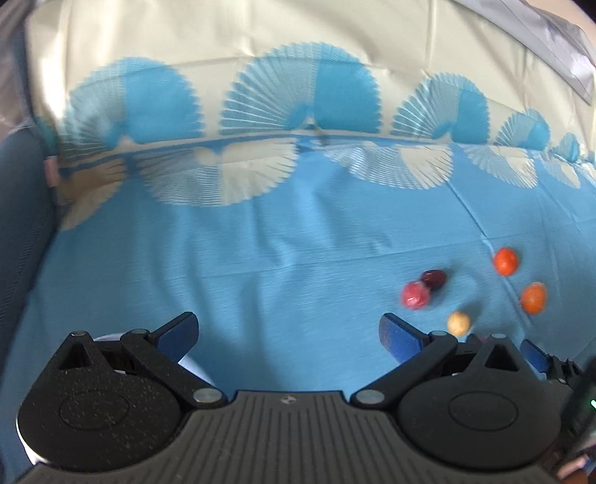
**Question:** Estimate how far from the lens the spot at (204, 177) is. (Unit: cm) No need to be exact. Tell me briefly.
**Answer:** The spot at (204, 177) is at a depth of 40 centimeters.

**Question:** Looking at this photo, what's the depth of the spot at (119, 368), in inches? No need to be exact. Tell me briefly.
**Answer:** In camera coordinates, the spot at (119, 368) has a depth of 3 inches.

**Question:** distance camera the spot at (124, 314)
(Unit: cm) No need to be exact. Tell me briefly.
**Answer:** The depth of the spot at (124, 314) is 25 centimeters.

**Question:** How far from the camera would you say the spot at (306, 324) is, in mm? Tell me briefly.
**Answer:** From the lens, the spot at (306, 324) is about 257 millimeters away.

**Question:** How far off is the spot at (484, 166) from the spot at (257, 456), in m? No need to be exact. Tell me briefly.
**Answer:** The distance of the spot at (257, 456) from the spot at (484, 166) is about 0.60 meters.

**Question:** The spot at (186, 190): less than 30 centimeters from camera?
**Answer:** no

